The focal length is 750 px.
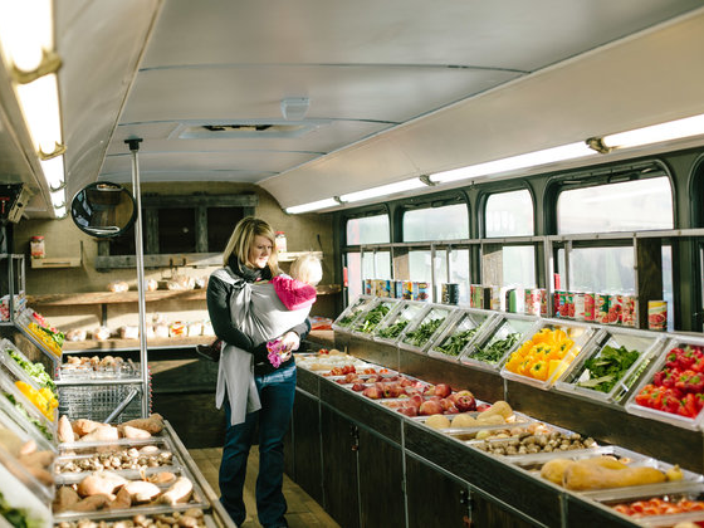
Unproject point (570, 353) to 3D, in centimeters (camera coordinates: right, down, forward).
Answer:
(119, 49, 411)

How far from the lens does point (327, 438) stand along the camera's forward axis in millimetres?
5574

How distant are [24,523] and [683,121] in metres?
2.81

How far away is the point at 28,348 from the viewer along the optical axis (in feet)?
19.1

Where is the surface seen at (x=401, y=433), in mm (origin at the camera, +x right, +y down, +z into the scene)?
(287, 977, 4359)

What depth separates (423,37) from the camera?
10.3 feet

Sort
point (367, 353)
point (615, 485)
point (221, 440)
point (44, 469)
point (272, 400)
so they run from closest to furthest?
1. point (44, 469)
2. point (615, 485)
3. point (272, 400)
4. point (367, 353)
5. point (221, 440)

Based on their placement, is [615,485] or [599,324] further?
[599,324]

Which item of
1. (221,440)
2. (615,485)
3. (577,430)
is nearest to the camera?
(615,485)

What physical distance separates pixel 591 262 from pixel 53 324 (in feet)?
20.6

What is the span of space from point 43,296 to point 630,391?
6721mm

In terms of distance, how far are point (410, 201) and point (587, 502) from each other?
15.4 ft

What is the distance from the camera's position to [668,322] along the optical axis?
4189mm

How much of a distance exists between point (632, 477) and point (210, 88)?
2739 millimetres

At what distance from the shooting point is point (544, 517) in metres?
3.03

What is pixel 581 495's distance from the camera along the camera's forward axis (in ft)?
9.39

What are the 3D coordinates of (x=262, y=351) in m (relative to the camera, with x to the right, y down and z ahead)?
(-0.56, 0.55, 4.72)

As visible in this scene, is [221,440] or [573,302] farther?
[221,440]

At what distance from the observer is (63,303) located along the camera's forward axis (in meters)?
8.39

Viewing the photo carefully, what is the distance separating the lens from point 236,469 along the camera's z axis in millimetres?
4824

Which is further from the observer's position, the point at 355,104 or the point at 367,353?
the point at 367,353

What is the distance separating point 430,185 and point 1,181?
2856 millimetres

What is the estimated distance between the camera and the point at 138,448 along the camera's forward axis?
3741 mm
